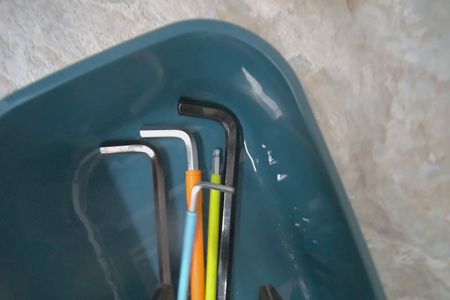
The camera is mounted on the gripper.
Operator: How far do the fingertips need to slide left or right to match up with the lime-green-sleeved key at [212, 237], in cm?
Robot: 0.3 to the left
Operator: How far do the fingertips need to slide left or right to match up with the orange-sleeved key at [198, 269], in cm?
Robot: 1.4 to the left
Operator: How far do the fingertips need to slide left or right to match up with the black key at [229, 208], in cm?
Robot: 0.9 to the right
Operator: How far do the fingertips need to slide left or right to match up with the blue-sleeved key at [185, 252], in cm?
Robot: 2.3 to the left
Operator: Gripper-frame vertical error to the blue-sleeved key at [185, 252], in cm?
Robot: 2.2 down
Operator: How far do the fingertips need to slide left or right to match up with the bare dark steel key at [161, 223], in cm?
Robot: 4.3 to the left
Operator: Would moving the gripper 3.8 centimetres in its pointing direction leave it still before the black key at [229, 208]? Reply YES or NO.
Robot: YES
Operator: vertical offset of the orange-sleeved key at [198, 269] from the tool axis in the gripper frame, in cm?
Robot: 3.4 down
